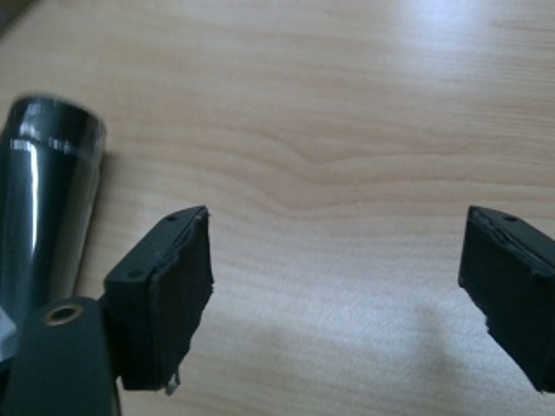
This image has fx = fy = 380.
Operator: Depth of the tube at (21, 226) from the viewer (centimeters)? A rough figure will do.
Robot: Approximately 14 cm
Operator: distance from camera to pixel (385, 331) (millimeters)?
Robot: Approximately 126 mm
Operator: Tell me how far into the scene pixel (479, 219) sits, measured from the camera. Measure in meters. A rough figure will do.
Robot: Approximately 0.09 m
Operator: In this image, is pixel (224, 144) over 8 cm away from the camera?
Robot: Yes
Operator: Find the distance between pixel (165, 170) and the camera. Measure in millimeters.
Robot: Approximately 179 mm
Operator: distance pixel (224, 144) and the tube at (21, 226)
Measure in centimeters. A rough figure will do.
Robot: Approximately 9 cm
